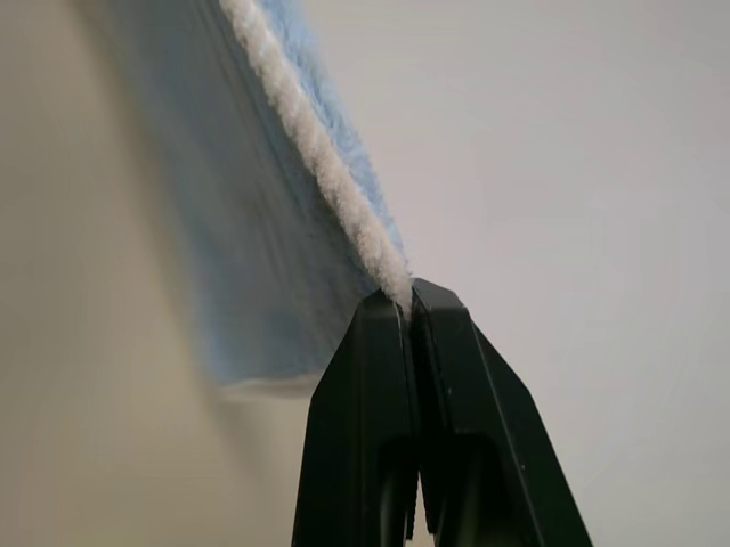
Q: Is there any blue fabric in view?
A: Yes, there is.
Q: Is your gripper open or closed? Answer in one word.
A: Closed
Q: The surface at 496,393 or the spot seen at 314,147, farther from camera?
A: the spot seen at 314,147
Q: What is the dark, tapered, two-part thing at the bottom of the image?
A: It is your gripper, with its two black fingers.
